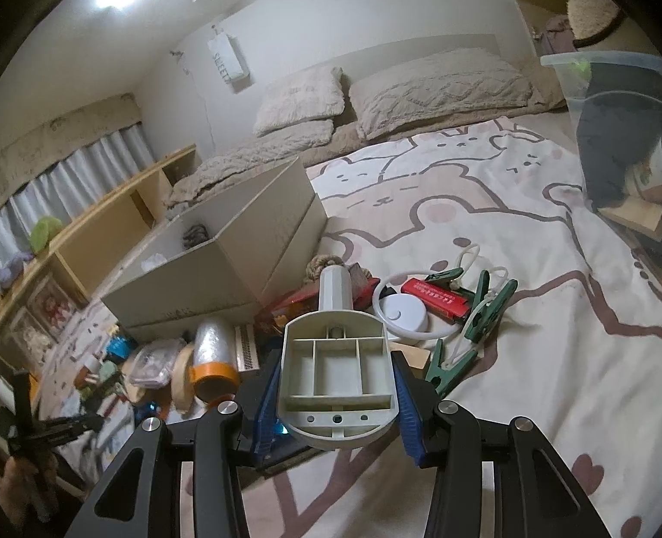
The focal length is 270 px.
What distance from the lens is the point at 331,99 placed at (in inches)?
35.60

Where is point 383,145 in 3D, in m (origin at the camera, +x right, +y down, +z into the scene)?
(0.149, -0.358, 0.700)

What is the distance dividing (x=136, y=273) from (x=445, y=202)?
52.3cm

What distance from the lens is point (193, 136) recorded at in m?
1.29

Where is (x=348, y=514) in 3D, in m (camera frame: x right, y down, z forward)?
(0.009, 0.135, 0.101)

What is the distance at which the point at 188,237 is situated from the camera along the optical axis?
1.634 feet

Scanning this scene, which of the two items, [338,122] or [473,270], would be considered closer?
[473,270]

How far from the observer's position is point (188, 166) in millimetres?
1389

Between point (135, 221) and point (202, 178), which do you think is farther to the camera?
point (135, 221)

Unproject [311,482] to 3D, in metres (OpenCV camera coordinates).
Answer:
(-0.013, 0.130, 0.126)

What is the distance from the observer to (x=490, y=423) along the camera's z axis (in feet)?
0.21

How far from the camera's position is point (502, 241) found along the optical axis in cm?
23.5

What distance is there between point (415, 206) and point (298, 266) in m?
0.19

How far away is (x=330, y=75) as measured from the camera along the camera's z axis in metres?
0.93

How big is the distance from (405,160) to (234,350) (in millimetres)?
540

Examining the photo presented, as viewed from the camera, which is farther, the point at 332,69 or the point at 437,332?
the point at 332,69

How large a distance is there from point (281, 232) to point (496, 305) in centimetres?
23.2

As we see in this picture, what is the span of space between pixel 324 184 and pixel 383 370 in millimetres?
589

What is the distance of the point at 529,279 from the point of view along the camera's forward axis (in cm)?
18.4

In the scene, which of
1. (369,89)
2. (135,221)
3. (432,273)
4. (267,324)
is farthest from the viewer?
(135,221)

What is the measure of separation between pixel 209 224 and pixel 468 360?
51.1cm

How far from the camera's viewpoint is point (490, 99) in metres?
0.63

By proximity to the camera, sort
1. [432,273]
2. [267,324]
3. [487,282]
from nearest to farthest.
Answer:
1. [487,282]
2. [267,324]
3. [432,273]
